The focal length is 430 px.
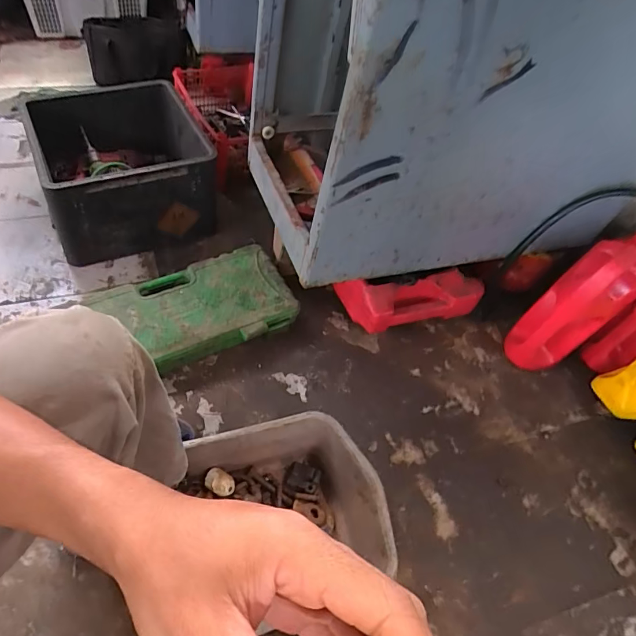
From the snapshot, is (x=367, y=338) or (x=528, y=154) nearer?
(x=528, y=154)

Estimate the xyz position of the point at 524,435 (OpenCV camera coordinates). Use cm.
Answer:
(37.4, 22.6, 88.9)

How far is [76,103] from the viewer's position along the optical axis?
998mm

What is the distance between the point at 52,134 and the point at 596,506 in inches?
52.88

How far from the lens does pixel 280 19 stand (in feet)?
2.677

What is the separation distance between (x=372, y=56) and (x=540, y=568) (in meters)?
0.781

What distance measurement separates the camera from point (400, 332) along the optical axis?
1008mm

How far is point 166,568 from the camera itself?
14.8 cm

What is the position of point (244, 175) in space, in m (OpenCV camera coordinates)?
(-0.217, -0.387, 1.190)

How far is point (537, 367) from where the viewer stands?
100.6 centimetres

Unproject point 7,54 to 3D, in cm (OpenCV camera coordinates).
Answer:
(-108.8, -91.5, 138.9)

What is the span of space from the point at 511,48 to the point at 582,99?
0.158m

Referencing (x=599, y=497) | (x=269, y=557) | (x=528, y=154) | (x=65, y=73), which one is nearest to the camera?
(x=269, y=557)

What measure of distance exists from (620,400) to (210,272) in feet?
2.713

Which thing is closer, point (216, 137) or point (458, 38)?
point (458, 38)

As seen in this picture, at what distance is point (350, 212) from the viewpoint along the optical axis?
0.685m

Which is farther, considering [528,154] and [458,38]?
[528,154]

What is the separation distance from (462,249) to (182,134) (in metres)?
0.640

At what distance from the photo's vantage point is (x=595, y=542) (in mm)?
789

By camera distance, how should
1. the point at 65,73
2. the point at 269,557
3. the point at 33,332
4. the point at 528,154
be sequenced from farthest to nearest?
the point at 65,73
the point at 528,154
the point at 33,332
the point at 269,557

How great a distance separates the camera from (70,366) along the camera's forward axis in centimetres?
26.5

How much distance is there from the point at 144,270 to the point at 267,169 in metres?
0.364

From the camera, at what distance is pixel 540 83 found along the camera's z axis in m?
0.619
